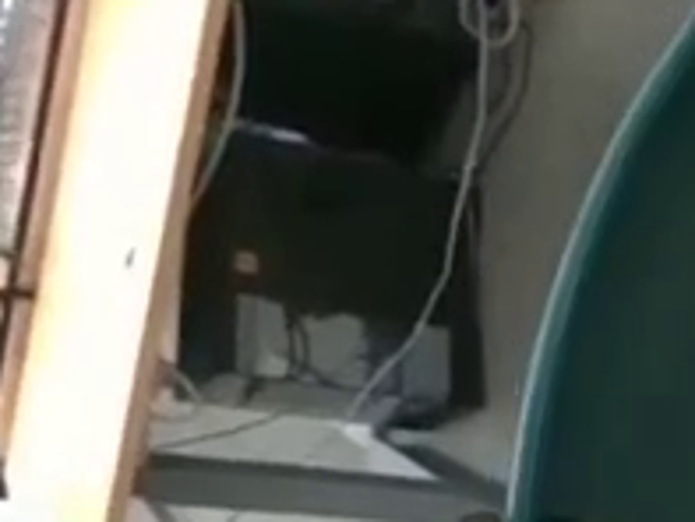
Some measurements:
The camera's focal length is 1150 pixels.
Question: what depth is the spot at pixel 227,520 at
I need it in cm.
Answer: 316.5

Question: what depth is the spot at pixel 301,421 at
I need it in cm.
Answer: 228.7

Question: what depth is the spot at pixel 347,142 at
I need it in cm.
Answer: 236.8

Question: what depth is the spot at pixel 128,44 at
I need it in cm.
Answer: 173.5

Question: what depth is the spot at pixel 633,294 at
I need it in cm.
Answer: 12.6

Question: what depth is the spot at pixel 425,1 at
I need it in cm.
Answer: 236.0

